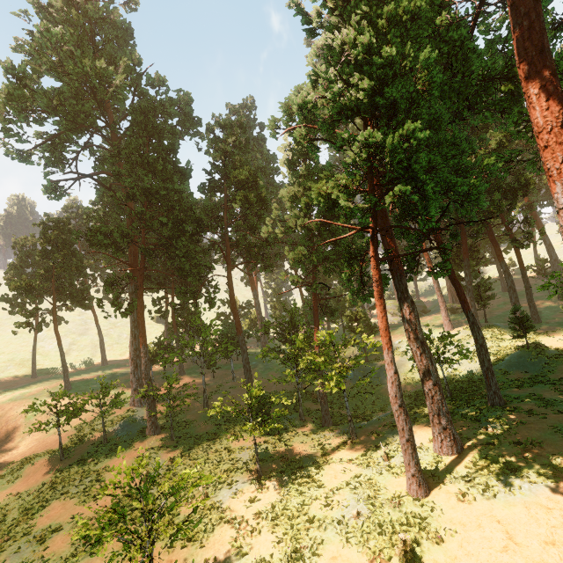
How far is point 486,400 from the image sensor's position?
18156 millimetres

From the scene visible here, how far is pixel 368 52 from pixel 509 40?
8122 mm

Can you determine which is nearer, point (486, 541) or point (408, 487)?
point (486, 541)

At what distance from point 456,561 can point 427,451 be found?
19.1ft

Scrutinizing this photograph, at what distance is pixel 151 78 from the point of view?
2889cm

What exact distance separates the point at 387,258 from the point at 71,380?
1901 inches

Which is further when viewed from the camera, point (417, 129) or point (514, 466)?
point (514, 466)

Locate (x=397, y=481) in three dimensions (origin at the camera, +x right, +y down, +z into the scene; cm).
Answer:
(536, 927, 1304)

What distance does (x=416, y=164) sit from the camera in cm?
1023

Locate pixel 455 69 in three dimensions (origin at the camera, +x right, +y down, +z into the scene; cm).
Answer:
(743, -905, 1204)

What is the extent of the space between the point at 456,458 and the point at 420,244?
11169 millimetres

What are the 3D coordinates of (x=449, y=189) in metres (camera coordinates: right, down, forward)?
(6.46, -3.54, 10.85)

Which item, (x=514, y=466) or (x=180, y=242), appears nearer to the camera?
(x=514, y=466)

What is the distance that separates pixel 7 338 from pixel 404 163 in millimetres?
85899

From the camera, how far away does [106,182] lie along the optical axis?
36281 millimetres

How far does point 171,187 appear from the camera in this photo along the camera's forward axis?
81.9ft

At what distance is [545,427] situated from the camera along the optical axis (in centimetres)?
1346

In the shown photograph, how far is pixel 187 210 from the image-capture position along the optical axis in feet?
88.3

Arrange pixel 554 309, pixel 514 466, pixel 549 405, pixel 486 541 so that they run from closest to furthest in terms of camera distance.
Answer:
1. pixel 486 541
2. pixel 514 466
3. pixel 549 405
4. pixel 554 309

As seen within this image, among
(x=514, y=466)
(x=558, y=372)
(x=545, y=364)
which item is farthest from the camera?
(x=545, y=364)

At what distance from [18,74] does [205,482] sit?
34234 mm

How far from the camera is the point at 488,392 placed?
56.7 ft

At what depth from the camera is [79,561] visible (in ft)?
39.9
